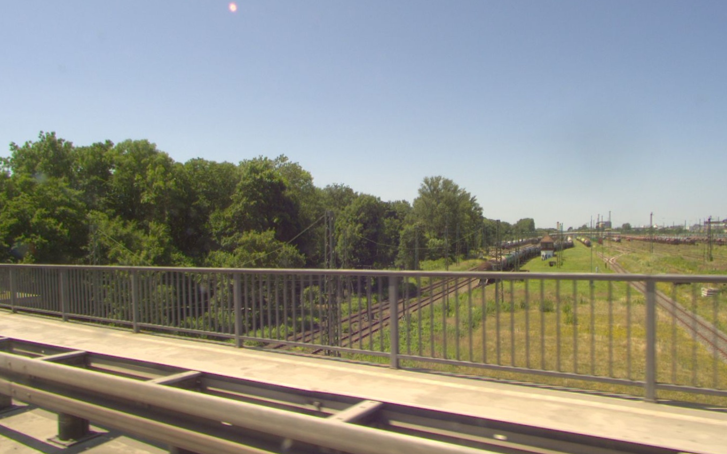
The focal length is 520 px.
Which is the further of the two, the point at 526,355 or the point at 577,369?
the point at 526,355

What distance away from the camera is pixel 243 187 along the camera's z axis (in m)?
75.3

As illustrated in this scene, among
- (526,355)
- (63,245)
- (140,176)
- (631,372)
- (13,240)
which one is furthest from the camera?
(140,176)

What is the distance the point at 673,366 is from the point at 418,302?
3954 centimetres

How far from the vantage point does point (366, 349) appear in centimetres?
4386

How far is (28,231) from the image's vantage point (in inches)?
1943

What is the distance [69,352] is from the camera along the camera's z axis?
267 inches

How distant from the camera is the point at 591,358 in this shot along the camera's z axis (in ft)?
132

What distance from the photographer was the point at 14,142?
70.9 metres

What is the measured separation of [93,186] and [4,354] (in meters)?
76.7

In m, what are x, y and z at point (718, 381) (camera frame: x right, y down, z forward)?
(23.02, 9.61, 33.44)

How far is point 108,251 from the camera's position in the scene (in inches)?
2208

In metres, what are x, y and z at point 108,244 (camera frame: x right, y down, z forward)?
(-27.35, 1.84, 56.25)

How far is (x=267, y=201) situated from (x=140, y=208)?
727 inches

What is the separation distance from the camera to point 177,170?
77751mm

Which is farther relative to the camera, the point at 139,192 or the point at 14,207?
the point at 139,192

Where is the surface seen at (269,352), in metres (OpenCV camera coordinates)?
(-8.47, 10.93, 46.74)

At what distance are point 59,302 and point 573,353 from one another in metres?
40.6

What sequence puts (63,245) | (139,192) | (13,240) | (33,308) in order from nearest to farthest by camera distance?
1. (33,308)
2. (13,240)
3. (63,245)
4. (139,192)

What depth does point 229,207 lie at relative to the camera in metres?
74.8

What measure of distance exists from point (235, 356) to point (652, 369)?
108ft

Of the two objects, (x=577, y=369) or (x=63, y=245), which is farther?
(x=63, y=245)

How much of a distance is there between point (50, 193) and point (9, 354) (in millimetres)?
59440
